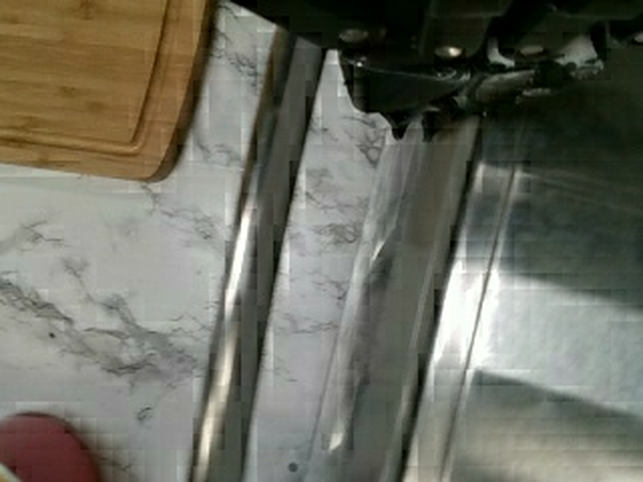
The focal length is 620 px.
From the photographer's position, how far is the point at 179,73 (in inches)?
15.27

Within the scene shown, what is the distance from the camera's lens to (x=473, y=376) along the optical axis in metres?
0.19

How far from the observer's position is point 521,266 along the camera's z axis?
185 mm

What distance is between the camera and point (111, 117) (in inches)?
15.51

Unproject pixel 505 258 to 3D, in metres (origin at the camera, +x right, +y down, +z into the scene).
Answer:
(0.054, 0.005, 0.185)

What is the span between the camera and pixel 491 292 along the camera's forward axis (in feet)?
0.61

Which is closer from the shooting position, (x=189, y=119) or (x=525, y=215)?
(x=525, y=215)

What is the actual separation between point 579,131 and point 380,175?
0.21 metres

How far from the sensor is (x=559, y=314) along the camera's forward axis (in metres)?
0.18

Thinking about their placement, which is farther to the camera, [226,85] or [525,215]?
[226,85]

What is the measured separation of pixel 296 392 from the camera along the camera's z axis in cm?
40.4

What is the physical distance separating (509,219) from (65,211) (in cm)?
33.0

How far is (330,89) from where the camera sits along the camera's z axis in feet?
1.29

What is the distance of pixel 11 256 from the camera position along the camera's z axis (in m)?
0.43

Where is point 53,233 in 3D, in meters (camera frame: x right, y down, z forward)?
(-0.184, -0.005, 0.422)

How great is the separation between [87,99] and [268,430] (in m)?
0.24

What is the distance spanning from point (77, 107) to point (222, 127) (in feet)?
0.31

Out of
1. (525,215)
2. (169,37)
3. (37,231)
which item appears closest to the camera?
(525,215)

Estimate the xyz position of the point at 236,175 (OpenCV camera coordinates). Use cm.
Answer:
(-5.6, -4.3, 40.5)

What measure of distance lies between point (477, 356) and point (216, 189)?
258 millimetres

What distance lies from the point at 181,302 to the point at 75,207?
0.10m

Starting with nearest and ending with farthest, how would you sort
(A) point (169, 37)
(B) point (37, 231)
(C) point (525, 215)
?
(C) point (525, 215) → (A) point (169, 37) → (B) point (37, 231)
